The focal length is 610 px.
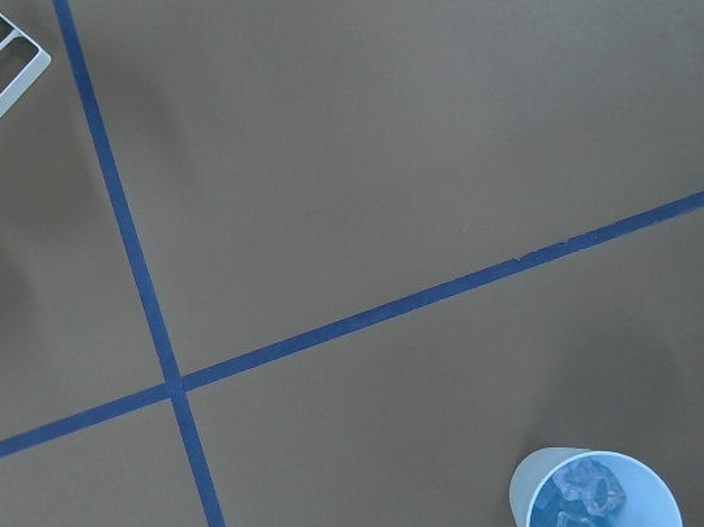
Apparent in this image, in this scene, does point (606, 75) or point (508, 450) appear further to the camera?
point (606, 75)

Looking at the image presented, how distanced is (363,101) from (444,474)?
0.818 ft

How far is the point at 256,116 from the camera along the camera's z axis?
0.41 metres

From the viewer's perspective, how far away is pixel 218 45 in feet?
1.38

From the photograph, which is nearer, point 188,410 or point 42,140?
point 188,410

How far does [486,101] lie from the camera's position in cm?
40.9

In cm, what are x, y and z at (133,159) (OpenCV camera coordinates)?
(-14.5, -6.9, 41.0)

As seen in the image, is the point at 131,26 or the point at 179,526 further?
the point at 131,26

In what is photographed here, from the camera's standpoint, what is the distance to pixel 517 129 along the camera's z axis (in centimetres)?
40.6

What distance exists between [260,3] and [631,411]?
367 millimetres

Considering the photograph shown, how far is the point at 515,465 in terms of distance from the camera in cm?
37.6

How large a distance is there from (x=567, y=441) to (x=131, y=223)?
1.029 feet

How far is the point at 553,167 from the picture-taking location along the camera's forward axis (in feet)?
1.32

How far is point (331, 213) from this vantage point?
0.40 m

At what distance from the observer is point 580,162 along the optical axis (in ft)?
1.32

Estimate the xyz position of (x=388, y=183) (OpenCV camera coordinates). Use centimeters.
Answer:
(2.4, -5.3, 40.3)

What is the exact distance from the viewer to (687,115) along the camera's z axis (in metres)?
0.40

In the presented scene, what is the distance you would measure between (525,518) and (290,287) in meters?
0.19

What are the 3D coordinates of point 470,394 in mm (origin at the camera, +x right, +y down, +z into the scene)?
(75, 83, 383)

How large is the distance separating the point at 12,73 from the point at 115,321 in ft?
0.61

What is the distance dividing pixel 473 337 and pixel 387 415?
74 mm
